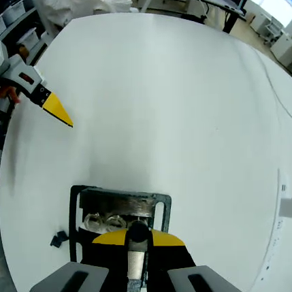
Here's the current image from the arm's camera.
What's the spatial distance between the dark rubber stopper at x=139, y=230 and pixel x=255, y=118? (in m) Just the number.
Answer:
0.302
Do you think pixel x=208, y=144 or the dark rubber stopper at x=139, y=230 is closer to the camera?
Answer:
dark rubber stopper at x=139, y=230
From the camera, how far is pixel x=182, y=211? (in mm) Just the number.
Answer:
183
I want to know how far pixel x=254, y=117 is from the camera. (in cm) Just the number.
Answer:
23.7
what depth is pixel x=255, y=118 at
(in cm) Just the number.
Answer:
23.7
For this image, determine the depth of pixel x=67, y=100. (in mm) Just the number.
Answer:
213
